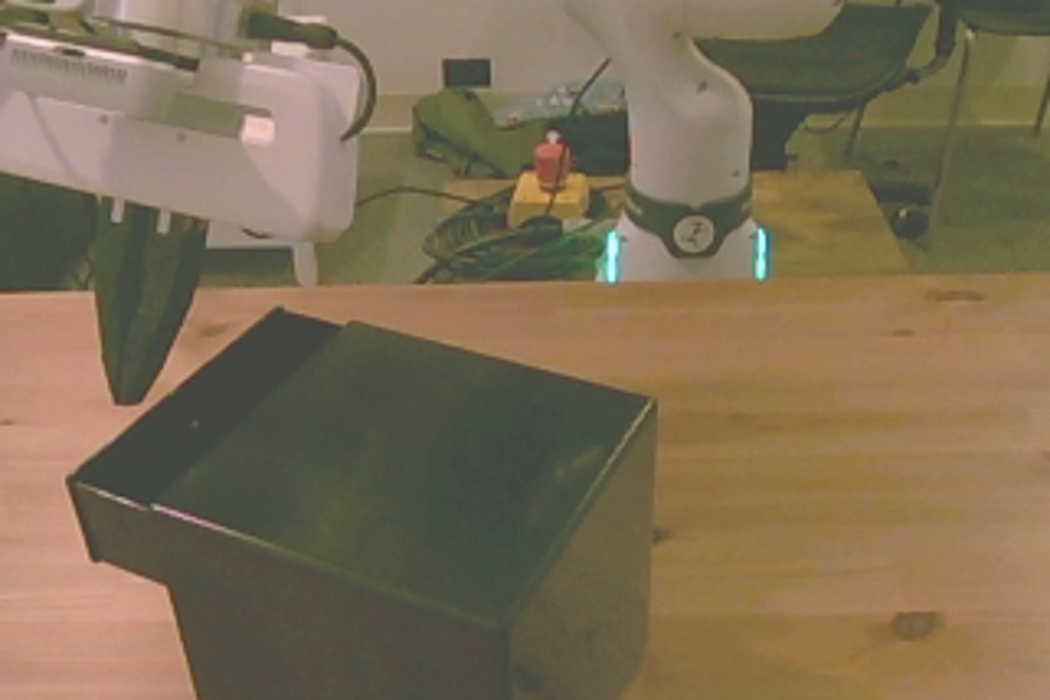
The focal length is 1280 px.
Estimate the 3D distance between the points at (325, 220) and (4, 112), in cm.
18.1
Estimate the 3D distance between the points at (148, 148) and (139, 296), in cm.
7.0
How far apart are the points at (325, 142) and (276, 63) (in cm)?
4.2
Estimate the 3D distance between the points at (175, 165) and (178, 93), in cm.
3.3
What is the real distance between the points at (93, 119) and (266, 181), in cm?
10.0
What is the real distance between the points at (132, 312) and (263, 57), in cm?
13.9
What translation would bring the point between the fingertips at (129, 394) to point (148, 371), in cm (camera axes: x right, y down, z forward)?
1.2, -1.1, -0.7
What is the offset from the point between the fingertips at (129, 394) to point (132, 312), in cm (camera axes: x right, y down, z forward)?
0.7, -3.9, -1.8
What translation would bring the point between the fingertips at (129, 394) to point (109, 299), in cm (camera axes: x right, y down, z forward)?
-0.5, -4.6, -1.4
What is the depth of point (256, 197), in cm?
57.0
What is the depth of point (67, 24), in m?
0.588
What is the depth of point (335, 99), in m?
0.560
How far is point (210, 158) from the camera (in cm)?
57.7
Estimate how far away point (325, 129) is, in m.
0.555
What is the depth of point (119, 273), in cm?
61.1
